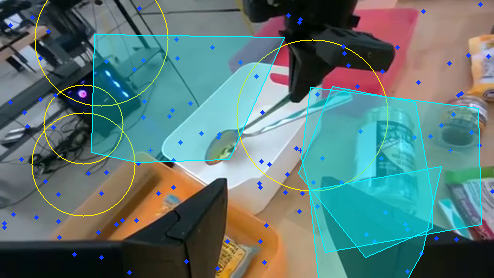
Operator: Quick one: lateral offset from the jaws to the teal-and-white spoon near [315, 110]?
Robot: Centering the tool tip on the teal-and-white spoon near [315, 110] calls for a sideways translation of 6.7 cm to the right.
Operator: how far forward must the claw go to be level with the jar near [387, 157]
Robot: Only counting the approach direction, the jar near [387, 157] is forward of the fingertip plane by 12.1 cm.
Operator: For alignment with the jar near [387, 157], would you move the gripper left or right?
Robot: To line up with the jar near [387, 157], the gripper must shift right.
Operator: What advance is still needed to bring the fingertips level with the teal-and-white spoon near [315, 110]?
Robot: The remaining forward travel before the fingers are even with the teal-and-white spoon near [315, 110] is 19.1 cm.
